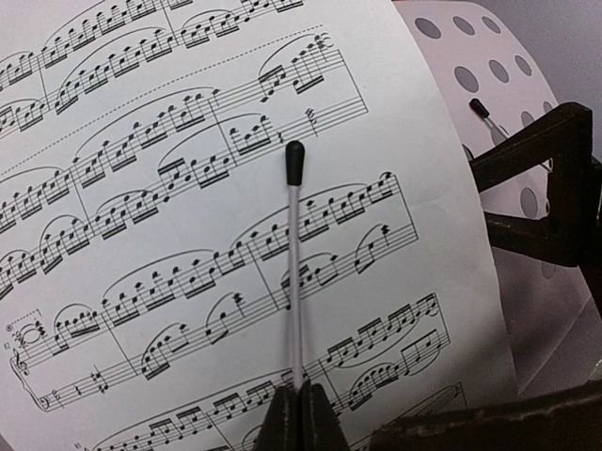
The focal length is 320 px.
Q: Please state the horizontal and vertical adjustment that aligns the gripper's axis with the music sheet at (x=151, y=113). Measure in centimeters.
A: 4.9 centimetres to the left, 8.3 centimetres up
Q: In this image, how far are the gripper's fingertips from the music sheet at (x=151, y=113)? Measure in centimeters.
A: 10.3 centimetres
